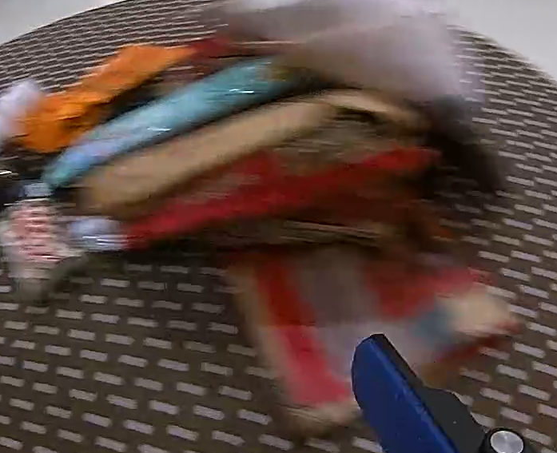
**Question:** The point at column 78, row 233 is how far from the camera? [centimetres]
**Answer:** 20.6 centimetres

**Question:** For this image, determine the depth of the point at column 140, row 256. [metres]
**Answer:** 0.205 metres

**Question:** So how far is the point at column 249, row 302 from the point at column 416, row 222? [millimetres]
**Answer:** 73 millimetres

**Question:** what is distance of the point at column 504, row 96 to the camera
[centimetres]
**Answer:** 25.9 centimetres

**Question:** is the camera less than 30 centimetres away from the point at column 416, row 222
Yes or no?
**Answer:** yes

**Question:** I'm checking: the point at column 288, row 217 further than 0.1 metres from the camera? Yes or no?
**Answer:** yes

